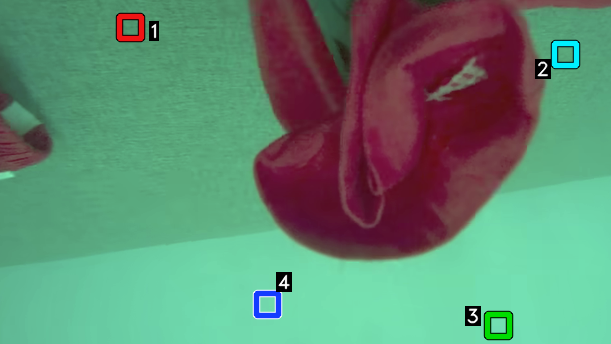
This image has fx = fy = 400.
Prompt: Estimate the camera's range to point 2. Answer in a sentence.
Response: Seen from the camera, point 2 lies at a depth of 22.1cm.

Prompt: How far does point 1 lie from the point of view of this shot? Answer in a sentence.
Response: Relative to the camera, point 1 sits at a depth of 17.1cm.

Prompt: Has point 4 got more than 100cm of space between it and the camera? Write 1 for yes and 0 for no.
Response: 0

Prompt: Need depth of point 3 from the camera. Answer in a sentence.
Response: The depth of point 3 is 49.0cm.

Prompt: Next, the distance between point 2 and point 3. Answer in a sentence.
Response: The distance from point 2 to point 3 is 38.1cm.

